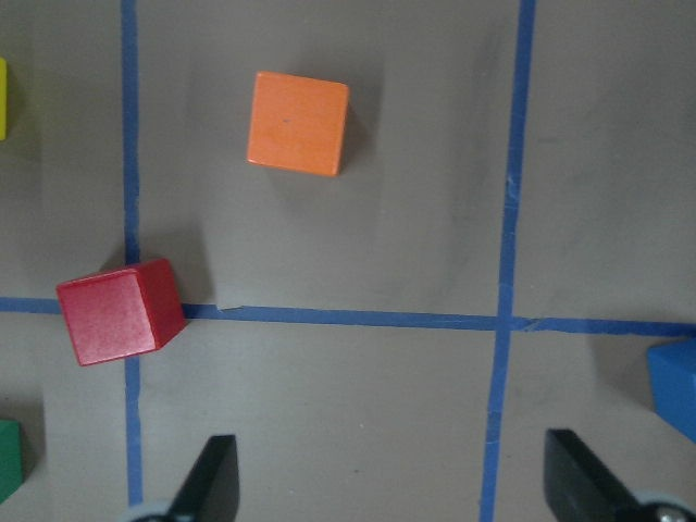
What is the two-direction offset between the gripper axis and the green cube @ (11, 446) in inches? 9.5 to the left, then 3.2 down
What distance is the green cube @ (11, 446) from the camera at in inches? Leave out the unit. 13.2
